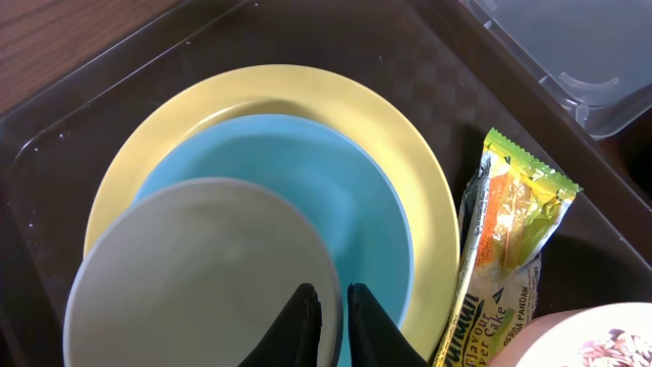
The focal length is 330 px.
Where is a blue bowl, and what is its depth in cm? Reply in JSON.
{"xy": [277, 151], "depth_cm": 15.2}
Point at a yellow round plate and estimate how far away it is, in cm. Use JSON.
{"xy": [311, 93], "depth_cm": 18.2}
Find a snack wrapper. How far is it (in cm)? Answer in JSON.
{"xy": [520, 195], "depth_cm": 16.4}
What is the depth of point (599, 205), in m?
0.172
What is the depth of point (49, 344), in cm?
17.5
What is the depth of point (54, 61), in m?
0.214
